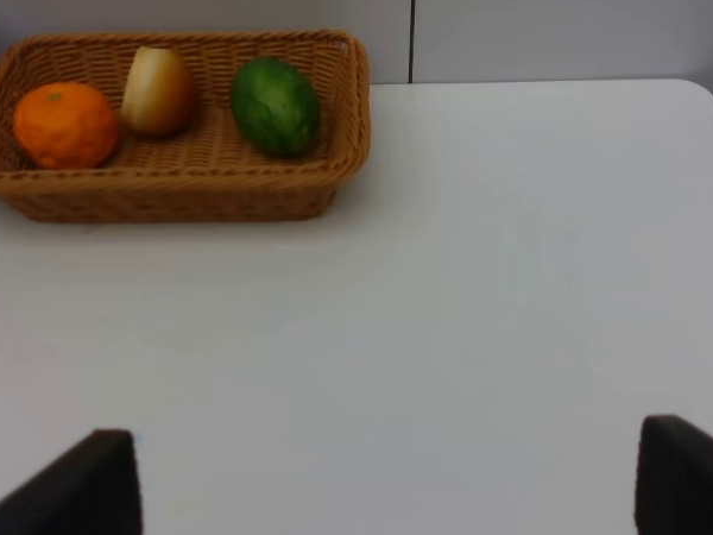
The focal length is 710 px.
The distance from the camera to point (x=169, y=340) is 47.3cm.
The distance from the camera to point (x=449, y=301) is 49.2cm.
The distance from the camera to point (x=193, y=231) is 54.8cm.
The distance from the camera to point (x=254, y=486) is 39.7cm.
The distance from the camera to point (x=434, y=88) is 68.4cm.
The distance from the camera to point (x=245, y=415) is 43.0cm.
